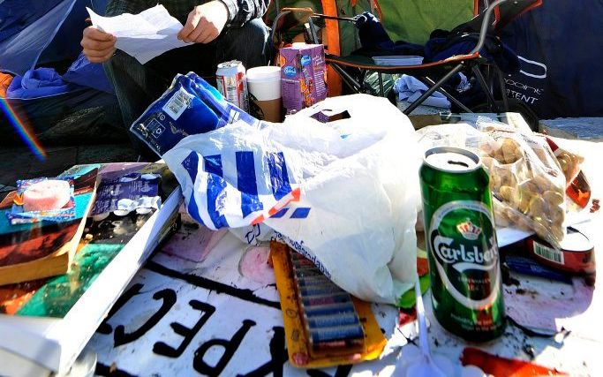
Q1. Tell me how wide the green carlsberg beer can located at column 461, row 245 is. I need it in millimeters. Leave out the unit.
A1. 63

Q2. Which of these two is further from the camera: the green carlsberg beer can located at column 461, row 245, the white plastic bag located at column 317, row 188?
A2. white plastic bag

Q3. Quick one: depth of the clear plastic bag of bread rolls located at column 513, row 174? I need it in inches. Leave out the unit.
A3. 30.5

